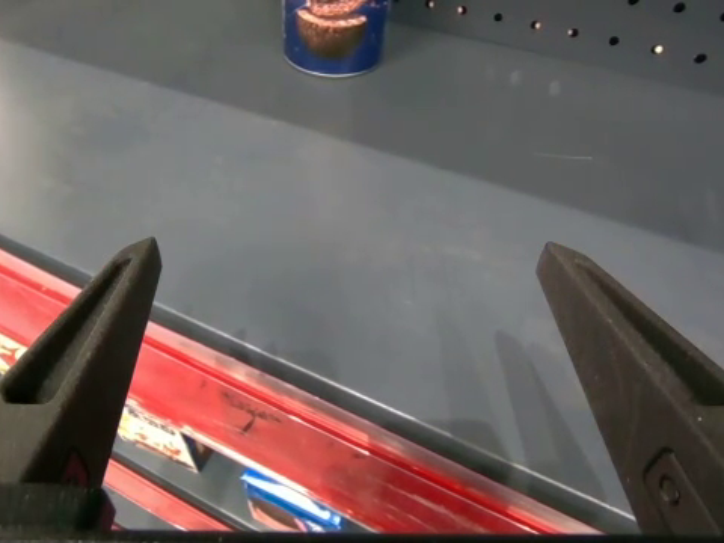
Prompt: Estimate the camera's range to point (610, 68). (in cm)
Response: 34 cm

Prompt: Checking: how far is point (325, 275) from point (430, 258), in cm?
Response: 4 cm

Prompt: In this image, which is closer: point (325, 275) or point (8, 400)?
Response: Point (8, 400)

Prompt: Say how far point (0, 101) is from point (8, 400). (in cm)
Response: 26 cm

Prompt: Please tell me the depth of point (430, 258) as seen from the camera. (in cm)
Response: 20 cm

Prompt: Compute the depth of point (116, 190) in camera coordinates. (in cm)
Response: 22 cm

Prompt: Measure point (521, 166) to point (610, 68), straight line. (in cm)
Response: 16 cm

